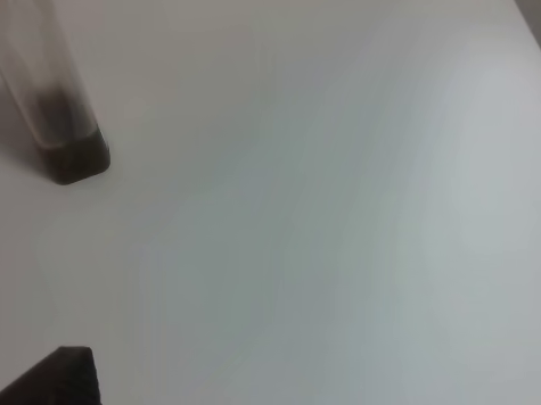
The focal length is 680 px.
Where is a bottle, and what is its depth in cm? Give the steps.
Location: (10, 7)
Endpoints: (3, 76), (69, 50)
Apparent size = √((69 − 3)² + (76 − 50)²) = 71 px
Real size ≈ 3.9 cm
Depth = focal length × real size ÷ apparent size = 680 × 3.9 ÷ 71 = 37.4 cm
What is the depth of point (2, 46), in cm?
37.7
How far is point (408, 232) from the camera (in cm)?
42.6
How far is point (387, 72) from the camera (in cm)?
52.3
